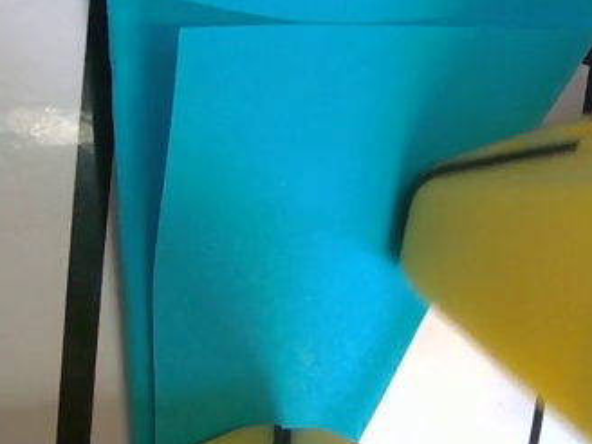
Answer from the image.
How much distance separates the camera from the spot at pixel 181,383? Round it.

around 3 in

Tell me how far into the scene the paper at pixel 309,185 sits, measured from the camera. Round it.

around 4 in

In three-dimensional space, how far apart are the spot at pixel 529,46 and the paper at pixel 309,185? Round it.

around 2 in

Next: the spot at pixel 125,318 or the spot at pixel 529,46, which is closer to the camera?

the spot at pixel 125,318

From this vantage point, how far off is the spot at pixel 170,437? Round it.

around 3 in

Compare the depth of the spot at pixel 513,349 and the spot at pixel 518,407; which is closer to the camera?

the spot at pixel 513,349

